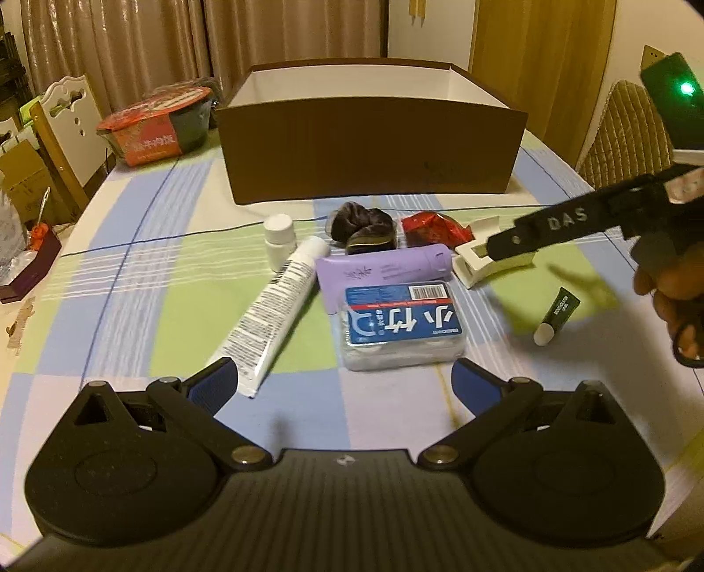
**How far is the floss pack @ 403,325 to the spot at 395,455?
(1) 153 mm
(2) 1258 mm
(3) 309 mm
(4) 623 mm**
1

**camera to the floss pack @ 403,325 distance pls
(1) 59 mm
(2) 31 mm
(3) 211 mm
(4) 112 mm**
3

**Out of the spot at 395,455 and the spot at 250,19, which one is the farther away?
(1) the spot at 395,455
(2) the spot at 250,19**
2

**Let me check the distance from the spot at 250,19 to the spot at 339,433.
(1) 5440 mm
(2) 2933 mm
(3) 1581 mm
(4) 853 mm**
3

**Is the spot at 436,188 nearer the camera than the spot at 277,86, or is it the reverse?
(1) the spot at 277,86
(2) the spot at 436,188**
2

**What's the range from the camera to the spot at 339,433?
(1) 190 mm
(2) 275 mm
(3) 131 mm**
1

